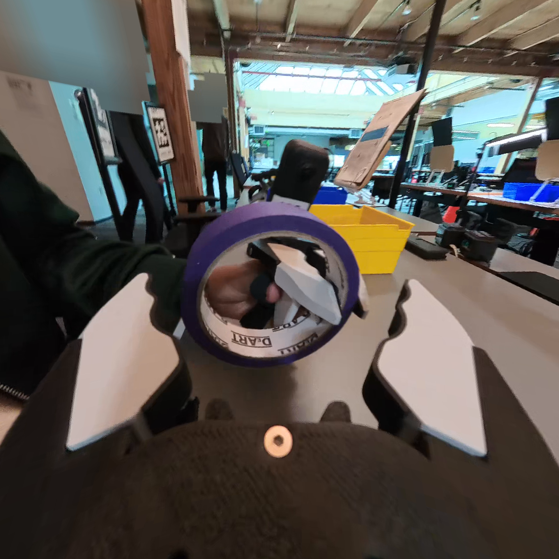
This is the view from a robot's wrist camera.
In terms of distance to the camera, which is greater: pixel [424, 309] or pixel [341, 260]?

Pixel [341, 260]

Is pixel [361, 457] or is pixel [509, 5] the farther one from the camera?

Pixel [509, 5]

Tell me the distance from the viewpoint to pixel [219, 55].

4.687 meters

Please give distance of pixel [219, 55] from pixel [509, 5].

5.100 meters

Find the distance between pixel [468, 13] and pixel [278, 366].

6.948 meters

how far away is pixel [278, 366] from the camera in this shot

0.253 meters

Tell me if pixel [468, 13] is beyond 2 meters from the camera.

Yes

